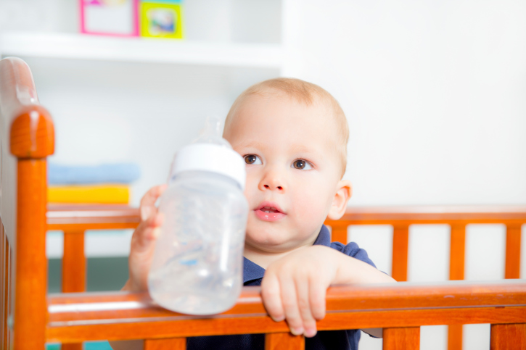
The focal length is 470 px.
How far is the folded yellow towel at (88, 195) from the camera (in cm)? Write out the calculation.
Edge pixels: (47, 194), (129, 194)
Physical span ≈ 22.8 cm
Span in pixels = 129 - 47 = 82 px
Depth = focal length * physical span / span in pixels = 470 * 22.8 / 82 = 130.7 cm
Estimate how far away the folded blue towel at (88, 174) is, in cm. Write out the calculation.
Edge pixels: (48, 174), (140, 173)
Physical span ≈ 26.1 cm
Span in pixels = sqrt((140 - 48)^2 + (174 - 173)^2) = 92 px
Depth = focal length * physical span / span in pixels = 470 * 26.1 / 92 = 133.3 cm
